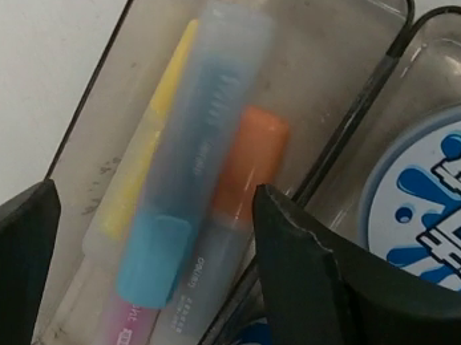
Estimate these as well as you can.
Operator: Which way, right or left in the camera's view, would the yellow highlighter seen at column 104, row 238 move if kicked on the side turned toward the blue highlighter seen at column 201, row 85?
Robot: left
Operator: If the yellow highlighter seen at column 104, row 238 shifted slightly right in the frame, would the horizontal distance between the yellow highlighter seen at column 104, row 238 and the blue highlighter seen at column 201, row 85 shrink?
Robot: yes
